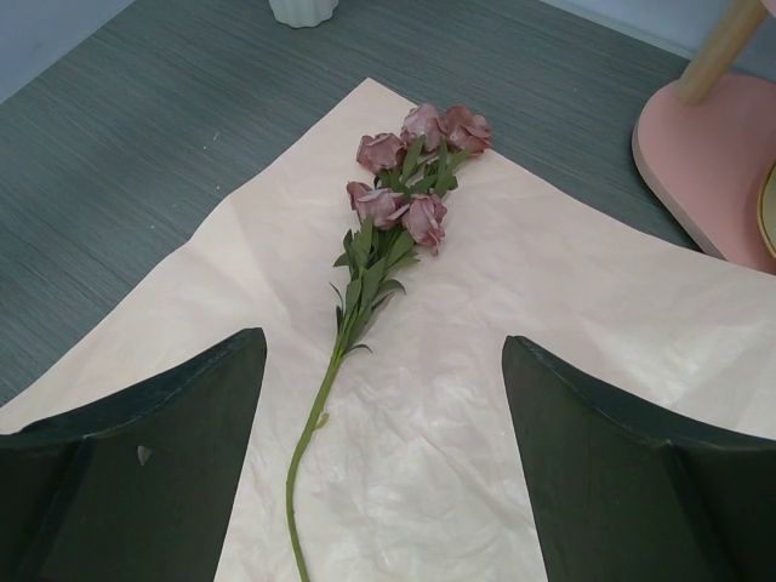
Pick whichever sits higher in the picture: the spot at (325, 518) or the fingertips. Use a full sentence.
In the picture, the fingertips appear higher than the spot at (325, 518).
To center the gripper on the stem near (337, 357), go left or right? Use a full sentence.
For alignment with the stem near (337, 357), the direction of travel is left.
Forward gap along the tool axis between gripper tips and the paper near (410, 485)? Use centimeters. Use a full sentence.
The gripper's remaining advance to be level with the paper near (410, 485) is 3.2 cm.
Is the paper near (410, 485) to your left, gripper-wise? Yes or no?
No.
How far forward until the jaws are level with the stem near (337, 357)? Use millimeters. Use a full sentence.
The fingertips would draw even with the stem near (337, 357) after a forward move of 122 mm.
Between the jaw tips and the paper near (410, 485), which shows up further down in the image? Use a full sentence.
The paper near (410, 485) is further down in the image.
